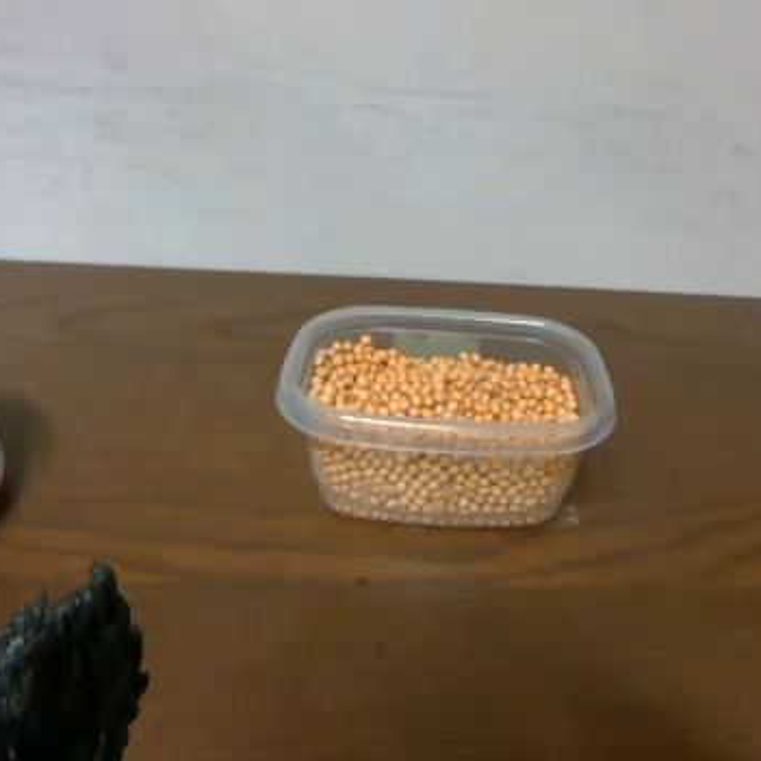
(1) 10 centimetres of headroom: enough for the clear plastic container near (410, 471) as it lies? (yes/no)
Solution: yes
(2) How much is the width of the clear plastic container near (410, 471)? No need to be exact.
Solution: Roughly 15 centimetres.
